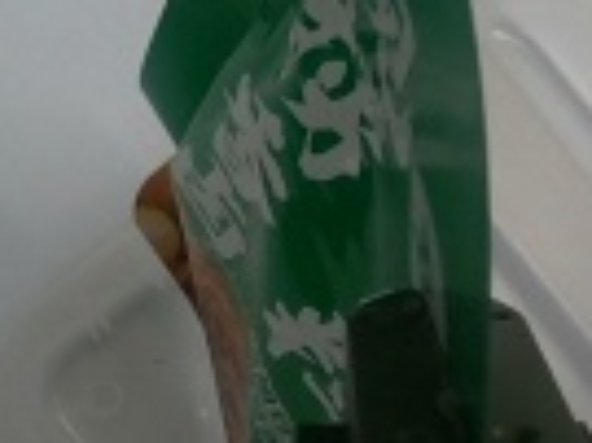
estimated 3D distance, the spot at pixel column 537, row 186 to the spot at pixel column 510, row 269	3 centimeters
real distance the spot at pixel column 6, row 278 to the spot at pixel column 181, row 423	7 centimeters
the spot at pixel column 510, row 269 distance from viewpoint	33 centimeters
